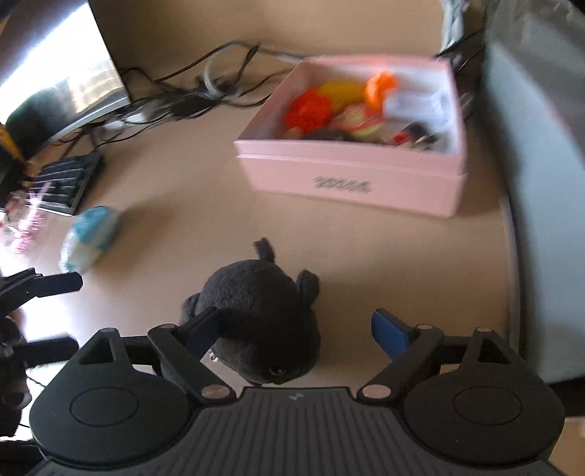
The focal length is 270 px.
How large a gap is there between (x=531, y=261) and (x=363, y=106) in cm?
26.0

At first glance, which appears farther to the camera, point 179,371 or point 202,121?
point 202,121

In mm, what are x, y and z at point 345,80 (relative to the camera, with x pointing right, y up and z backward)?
(63, 227, -324)

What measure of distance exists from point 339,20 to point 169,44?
0.33 metres

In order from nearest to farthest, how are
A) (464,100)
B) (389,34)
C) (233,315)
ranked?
(233,315)
(464,100)
(389,34)

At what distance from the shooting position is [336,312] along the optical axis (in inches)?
8.18

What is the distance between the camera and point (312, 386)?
182 millimetres

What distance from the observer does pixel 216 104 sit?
1.417 ft

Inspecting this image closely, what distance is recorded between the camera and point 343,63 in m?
0.30

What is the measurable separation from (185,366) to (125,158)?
509mm

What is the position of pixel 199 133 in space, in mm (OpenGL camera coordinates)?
(-158, 181, -394)

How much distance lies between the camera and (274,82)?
1.401ft

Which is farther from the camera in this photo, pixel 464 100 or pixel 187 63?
pixel 187 63

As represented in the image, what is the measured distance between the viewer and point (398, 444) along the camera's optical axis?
4.2 centimetres

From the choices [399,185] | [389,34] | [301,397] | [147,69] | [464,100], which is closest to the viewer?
[301,397]

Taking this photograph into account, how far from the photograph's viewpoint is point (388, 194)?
23.2cm

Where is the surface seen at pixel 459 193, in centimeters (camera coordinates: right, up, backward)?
(13.3, 4.5, -20.0)

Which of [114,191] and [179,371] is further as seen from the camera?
[114,191]

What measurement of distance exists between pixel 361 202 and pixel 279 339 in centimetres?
17.0

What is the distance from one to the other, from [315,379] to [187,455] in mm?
160

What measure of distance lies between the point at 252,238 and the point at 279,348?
0.15m

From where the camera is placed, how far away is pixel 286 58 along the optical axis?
35.1 cm

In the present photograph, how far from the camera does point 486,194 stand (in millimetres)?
227
